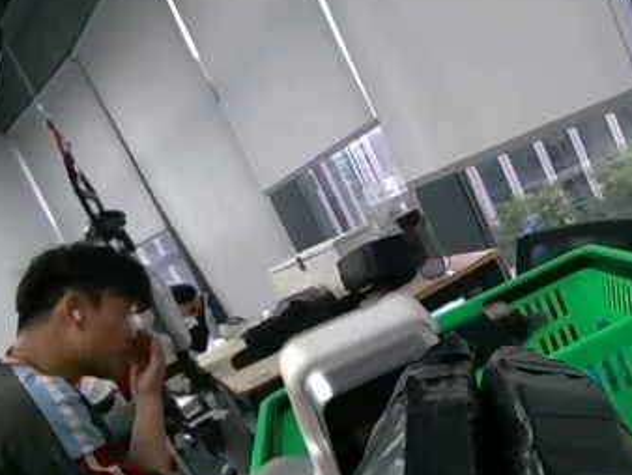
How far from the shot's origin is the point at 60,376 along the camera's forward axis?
3.890 feet

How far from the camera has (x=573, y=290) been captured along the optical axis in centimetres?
86.0

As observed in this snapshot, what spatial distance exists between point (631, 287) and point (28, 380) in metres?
0.868

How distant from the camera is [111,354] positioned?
4.008 ft

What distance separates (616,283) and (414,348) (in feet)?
2.313

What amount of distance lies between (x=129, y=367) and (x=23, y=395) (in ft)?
0.564

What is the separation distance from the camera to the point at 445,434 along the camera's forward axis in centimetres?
6.7

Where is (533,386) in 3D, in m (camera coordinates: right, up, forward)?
(0.023, -0.015, 0.074)

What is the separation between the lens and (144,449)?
1.124 meters

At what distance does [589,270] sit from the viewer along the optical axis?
0.838 meters

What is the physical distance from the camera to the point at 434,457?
0.208ft

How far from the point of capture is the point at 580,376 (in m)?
0.079

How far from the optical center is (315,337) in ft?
0.589

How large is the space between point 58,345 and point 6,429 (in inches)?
6.56

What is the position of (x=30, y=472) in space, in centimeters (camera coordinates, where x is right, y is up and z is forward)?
(-40.3, -33.4, 106.1)

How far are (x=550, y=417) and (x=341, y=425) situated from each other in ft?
0.341

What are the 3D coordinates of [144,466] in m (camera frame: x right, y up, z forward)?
(-0.256, -0.344, 1.109)

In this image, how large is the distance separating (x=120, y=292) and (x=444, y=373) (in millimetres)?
1221
